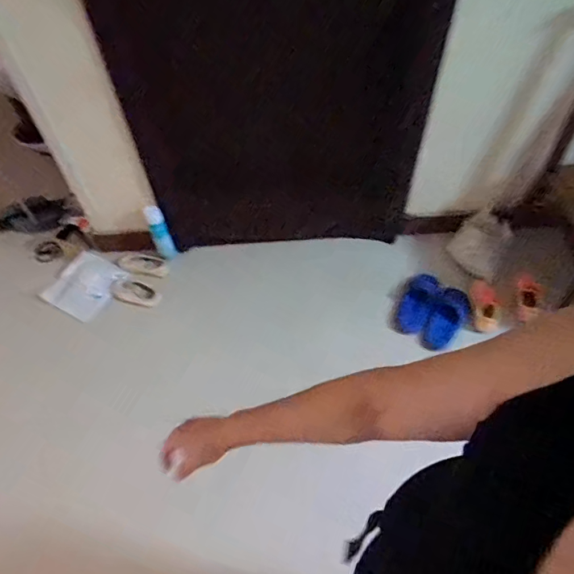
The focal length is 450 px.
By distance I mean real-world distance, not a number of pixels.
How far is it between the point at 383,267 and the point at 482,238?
437mm

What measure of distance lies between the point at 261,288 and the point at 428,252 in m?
0.813

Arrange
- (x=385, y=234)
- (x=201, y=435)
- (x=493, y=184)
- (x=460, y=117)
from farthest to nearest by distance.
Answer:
(x=385, y=234)
(x=493, y=184)
(x=460, y=117)
(x=201, y=435)

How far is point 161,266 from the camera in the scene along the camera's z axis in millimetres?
2048

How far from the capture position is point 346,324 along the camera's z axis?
7.567 ft

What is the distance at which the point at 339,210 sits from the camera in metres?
1.946

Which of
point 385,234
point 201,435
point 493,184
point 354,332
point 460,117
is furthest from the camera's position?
point 354,332

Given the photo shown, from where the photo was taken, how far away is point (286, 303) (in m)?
2.289

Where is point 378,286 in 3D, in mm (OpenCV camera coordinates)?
(436, -1, 2133)

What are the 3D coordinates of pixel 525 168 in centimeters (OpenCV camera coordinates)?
(83.4, -41.4, 155.8)

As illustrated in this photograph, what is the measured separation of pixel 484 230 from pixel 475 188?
27.7cm

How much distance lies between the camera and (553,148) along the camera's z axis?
1410mm

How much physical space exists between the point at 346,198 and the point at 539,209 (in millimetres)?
758

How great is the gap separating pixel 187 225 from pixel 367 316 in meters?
0.984

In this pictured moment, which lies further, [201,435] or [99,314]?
[99,314]

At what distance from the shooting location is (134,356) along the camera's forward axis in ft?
7.548

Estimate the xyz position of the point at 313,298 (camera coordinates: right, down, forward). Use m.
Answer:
(0.134, 0.056, 2.264)

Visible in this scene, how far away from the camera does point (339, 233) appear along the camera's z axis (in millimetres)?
2090

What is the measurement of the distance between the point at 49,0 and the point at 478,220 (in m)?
1.737

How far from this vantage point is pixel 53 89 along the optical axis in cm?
151.7

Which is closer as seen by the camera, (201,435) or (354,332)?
(201,435)

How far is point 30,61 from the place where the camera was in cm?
144.0

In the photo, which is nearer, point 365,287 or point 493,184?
point 493,184
